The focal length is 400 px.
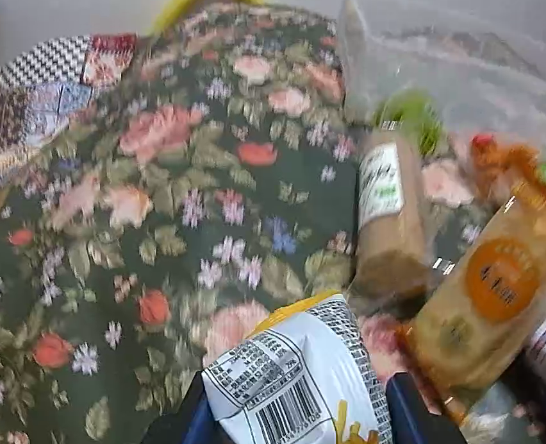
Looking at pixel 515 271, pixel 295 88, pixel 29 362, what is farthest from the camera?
pixel 295 88

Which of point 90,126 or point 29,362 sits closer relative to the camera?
point 29,362

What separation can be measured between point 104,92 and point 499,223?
0.39m

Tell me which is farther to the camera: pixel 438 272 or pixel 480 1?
pixel 480 1

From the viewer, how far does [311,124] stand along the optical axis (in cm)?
29.5

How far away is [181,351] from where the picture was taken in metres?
0.16

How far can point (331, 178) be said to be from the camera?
0.26 m

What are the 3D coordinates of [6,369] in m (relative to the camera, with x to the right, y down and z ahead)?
(-0.149, 0.073, 0.169)

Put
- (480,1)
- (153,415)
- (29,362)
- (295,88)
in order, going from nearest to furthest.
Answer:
1. (153,415)
2. (29,362)
3. (295,88)
4. (480,1)

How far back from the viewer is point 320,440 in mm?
83

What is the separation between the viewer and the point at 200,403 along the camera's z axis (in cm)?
9.0

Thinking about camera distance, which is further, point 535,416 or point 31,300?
point 31,300

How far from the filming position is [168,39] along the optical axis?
2.159 ft

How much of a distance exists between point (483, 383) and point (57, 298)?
211 millimetres

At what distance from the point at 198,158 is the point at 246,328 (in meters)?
0.12

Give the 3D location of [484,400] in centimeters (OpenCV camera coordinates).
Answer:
(9.2, 7.5, 14.0)

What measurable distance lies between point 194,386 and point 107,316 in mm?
103

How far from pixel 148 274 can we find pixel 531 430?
198 mm

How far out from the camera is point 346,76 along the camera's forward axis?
1.057 ft

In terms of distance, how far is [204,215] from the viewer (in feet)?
0.70

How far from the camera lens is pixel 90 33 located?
4.113 feet

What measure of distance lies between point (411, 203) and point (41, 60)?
860mm

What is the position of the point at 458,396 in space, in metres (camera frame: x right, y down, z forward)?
(0.077, 0.071, 0.140)
